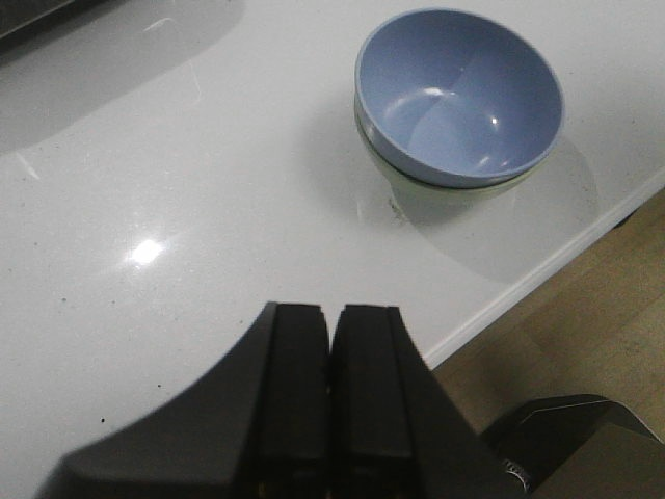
How much distance separates the camera from point (370, 61)? Answer in centimeters. -> 33.6
Point to the green bowl, then give the depth in centimeters. Not visible? Then just say "missing". -> (449, 193), 30.3 cm
Locate a blue bowl and estimate the distance from the camera (centimeters). Not visible? Then just say "missing". -> (457, 96), 37.5 cm
Estimate the distance from the camera to point (192, 213). Answer in centimeters. -> 37.1
